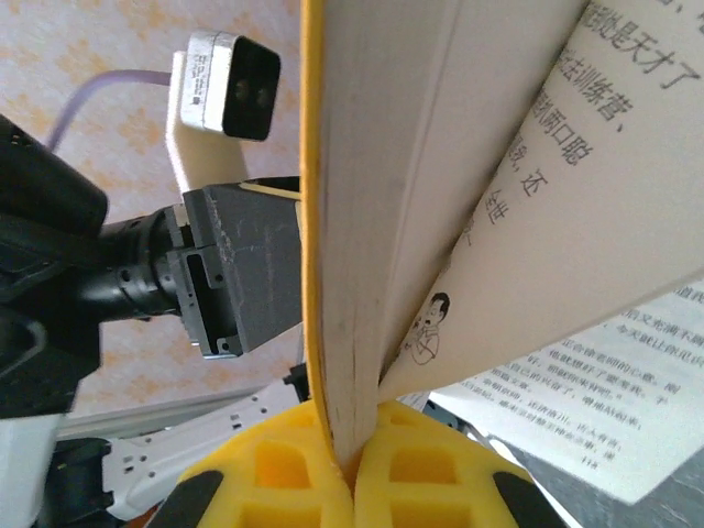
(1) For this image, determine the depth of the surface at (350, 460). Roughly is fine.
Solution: In camera coordinates, the surface at (350, 460) has a depth of 7 centimeters.
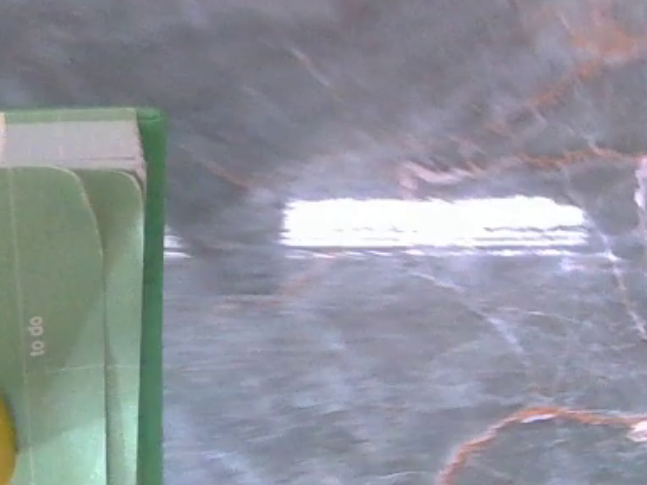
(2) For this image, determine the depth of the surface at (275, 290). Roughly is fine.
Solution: In camera coordinates, the surface at (275, 290) has a depth of 16 centimeters.
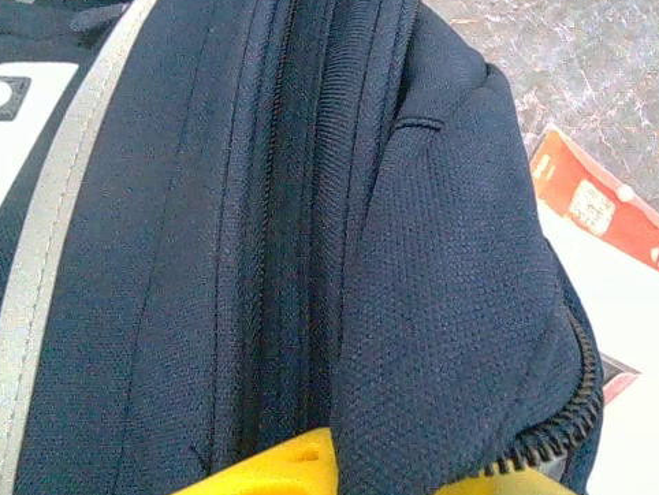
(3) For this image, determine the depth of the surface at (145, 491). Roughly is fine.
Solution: In camera coordinates, the surface at (145, 491) has a depth of 9 centimeters.
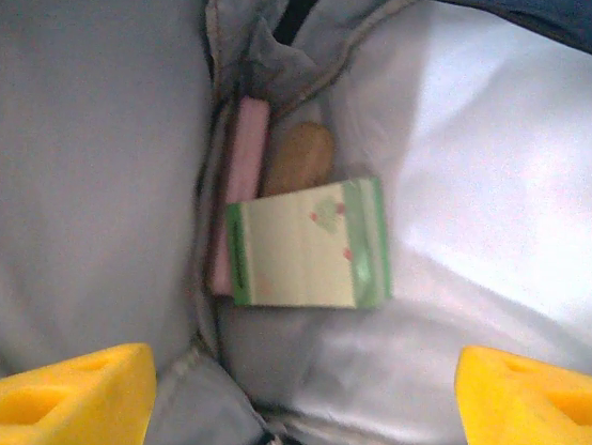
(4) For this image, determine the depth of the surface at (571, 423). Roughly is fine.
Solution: In camera coordinates, the surface at (571, 423) has a depth of 6 centimeters.
